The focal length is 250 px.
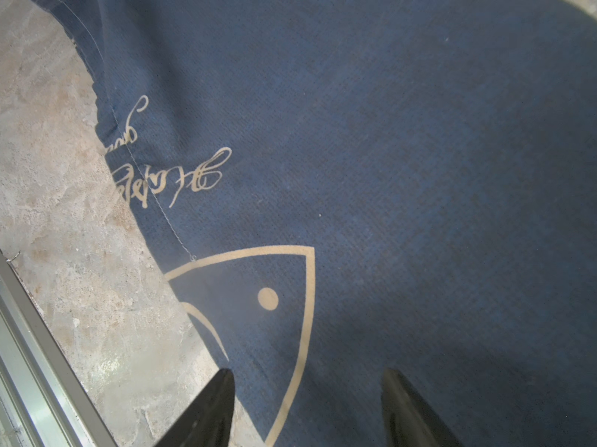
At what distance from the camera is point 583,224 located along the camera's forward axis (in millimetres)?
101

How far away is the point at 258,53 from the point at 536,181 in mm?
169

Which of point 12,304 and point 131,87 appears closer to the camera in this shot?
point 131,87

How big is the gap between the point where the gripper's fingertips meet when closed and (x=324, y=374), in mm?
43

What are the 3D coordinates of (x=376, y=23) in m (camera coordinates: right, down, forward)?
(0.044, -0.105, 0.143)

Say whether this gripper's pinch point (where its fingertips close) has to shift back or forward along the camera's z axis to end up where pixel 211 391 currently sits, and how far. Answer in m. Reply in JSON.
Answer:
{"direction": "back", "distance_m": 0.017}

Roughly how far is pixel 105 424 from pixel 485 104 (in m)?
0.30

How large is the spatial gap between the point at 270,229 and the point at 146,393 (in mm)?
139

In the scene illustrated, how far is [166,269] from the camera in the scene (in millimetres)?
179

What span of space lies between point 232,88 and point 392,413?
0.18 metres

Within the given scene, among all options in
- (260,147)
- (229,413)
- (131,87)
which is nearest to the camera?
(229,413)

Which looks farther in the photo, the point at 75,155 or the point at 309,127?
the point at 75,155

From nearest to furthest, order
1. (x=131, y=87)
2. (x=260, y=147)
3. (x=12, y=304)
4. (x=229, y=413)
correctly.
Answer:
1. (x=229, y=413)
2. (x=260, y=147)
3. (x=131, y=87)
4. (x=12, y=304)

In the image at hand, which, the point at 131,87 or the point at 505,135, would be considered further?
the point at 131,87

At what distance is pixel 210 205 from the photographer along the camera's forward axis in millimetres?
161

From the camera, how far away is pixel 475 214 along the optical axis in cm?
11.2

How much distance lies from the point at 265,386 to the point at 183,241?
100mm

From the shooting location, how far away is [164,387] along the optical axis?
0.551ft

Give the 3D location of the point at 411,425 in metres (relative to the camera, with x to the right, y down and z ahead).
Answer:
(0.031, 0.051, 0.065)

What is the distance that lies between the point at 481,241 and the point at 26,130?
0.41 metres

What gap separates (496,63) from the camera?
4.76 inches

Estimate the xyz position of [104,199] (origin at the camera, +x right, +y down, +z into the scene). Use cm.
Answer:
(-15.9, -1.8, 21.5)

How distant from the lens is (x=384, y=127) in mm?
130

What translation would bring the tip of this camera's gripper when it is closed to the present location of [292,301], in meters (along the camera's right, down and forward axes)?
(-0.008, -0.013, 0.043)

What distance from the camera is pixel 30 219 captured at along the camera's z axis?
0.25 meters

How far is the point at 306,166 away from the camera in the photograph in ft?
0.46

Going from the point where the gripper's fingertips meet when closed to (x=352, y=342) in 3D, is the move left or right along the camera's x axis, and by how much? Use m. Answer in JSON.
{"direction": "right", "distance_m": 0.023}
